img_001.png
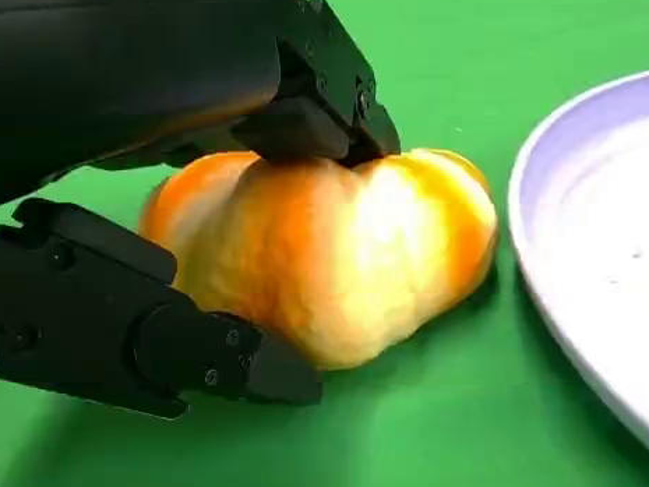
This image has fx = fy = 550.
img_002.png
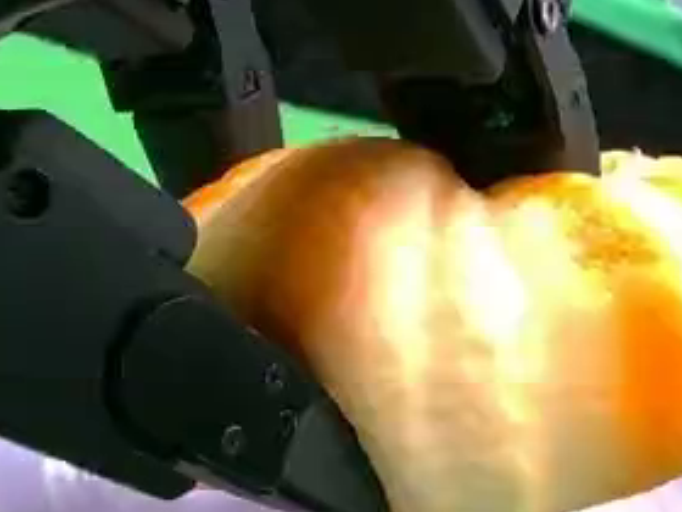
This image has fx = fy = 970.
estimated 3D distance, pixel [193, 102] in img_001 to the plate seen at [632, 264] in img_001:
0.138 metres
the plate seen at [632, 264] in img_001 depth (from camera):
0.160 metres
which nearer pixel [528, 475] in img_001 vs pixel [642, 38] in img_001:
pixel [528, 475] in img_001
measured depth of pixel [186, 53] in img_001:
0.073 metres
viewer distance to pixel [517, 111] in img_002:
0.133 metres
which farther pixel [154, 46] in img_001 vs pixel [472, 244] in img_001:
pixel [472, 244] in img_001
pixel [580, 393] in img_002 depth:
0.116 metres
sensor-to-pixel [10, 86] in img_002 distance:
0.401 metres
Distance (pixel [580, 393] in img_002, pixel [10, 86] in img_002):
0.340 metres
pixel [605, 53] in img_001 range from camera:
0.271 metres
